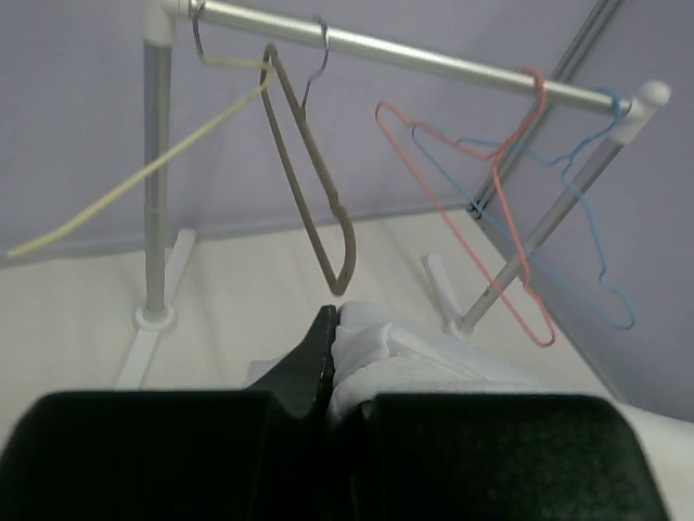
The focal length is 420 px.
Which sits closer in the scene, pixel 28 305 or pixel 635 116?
pixel 635 116

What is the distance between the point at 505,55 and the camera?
0.786 m

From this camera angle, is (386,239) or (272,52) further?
(386,239)

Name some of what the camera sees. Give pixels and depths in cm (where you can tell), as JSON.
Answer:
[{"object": "beige hanger", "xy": [316, 185]}, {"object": "t-shirt", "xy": [390, 352], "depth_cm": 10.2}]

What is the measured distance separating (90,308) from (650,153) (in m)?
0.984

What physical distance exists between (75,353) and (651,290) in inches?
38.46

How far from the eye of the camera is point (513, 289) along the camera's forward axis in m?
0.928

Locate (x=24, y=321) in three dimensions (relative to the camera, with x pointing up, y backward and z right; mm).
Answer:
(-83, -604, -469)

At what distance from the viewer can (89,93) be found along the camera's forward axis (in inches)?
21.52

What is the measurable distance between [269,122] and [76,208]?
0.336 metres

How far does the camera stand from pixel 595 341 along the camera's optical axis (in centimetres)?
89.0

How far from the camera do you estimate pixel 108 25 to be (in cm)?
49.9

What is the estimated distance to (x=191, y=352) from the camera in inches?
25.24

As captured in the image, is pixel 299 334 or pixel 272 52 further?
pixel 272 52

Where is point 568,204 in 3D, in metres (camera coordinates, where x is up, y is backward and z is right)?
(0.075, -0.529, 0.277)

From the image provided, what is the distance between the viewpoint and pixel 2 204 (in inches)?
23.98

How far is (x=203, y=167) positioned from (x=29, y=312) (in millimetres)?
336

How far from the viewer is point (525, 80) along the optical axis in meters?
0.406
